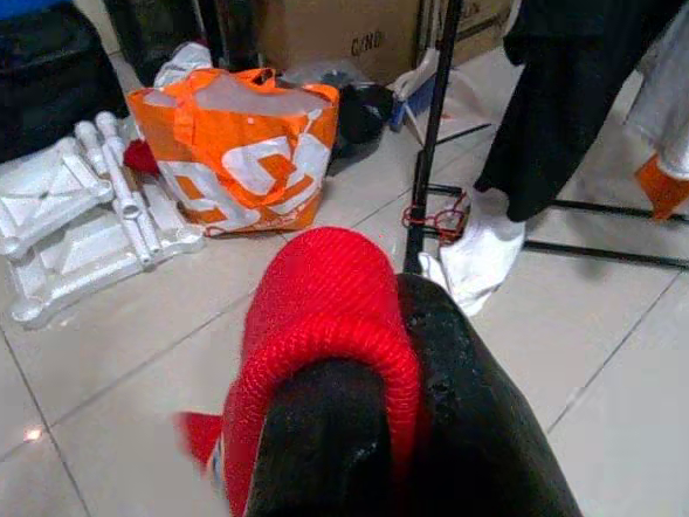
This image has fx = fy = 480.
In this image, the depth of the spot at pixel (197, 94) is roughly 889 millimeters.
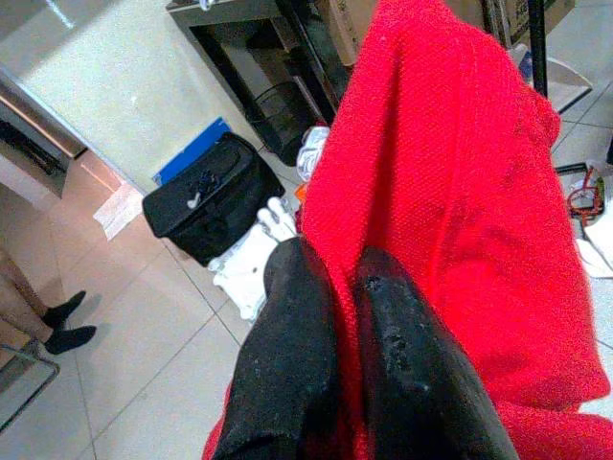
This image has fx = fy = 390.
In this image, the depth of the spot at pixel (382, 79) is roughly 97 millimeters.
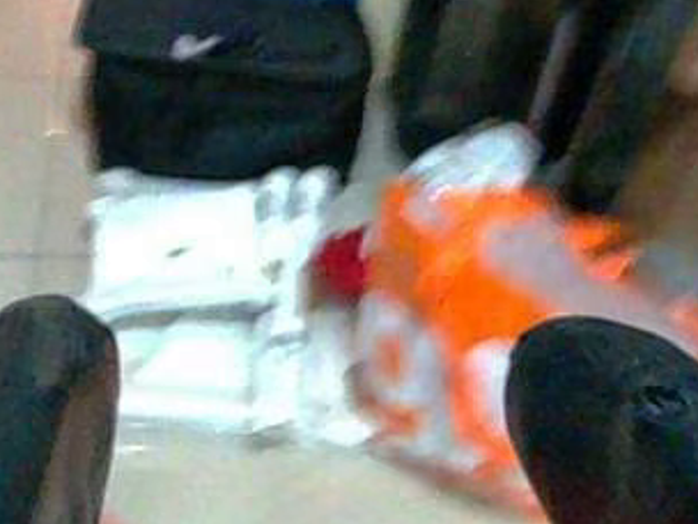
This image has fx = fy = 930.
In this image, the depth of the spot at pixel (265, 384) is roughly 1131 millimeters.
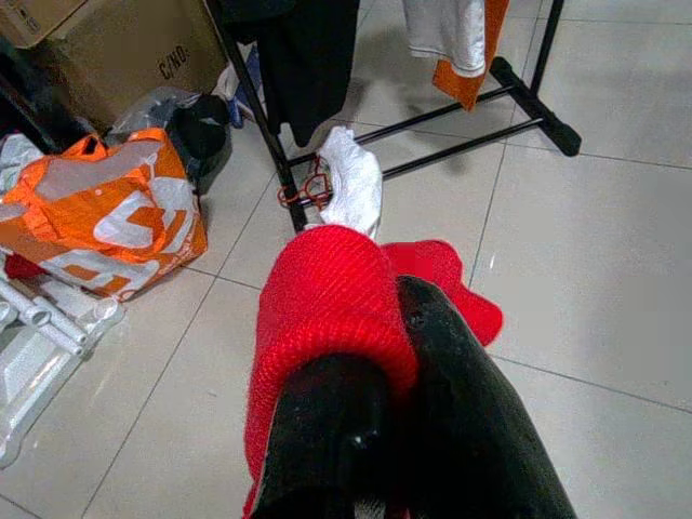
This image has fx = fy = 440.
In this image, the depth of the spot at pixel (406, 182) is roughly 1038 millimeters.
